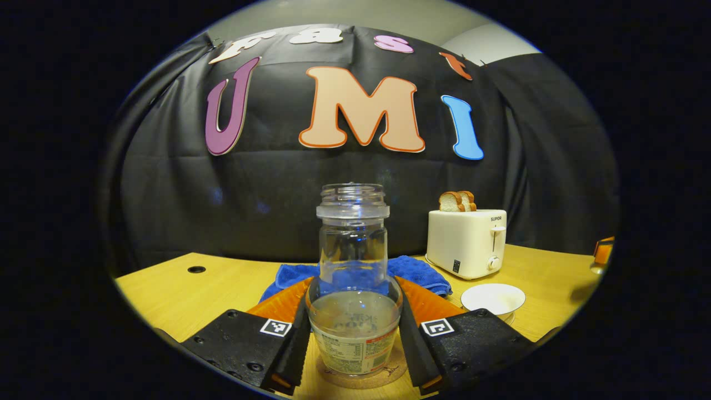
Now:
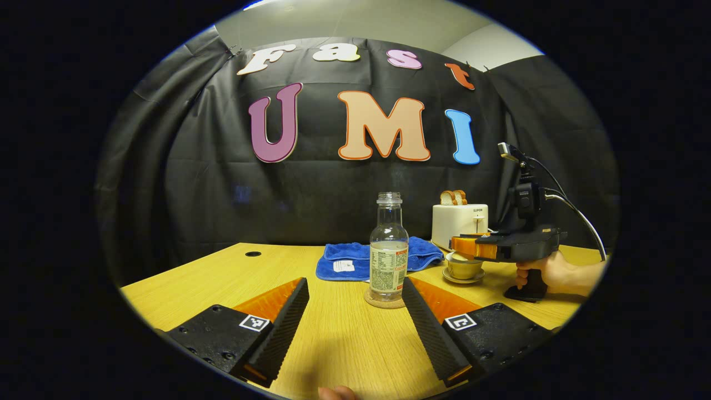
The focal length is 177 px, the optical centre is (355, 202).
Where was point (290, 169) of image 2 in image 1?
[240, 163]
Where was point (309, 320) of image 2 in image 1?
out of view
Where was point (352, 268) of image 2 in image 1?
hidden
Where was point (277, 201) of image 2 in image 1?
[225, 204]
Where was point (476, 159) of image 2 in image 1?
[480, 153]
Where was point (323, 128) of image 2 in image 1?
[285, 110]
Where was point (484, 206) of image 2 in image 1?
[503, 214]
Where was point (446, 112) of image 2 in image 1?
[443, 98]
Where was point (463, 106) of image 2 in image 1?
[461, 94]
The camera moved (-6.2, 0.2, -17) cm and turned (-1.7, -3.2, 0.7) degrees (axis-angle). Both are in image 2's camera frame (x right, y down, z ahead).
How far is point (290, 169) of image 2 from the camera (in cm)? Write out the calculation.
Match in image 1: (240, 163)
Lens distortion: too large to triangulate
Estimated depth ~ 56.9 cm
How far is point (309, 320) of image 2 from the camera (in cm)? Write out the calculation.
Match in image 1: out of view, so can't triangulate
Estimated depth ~ 20.3 cm
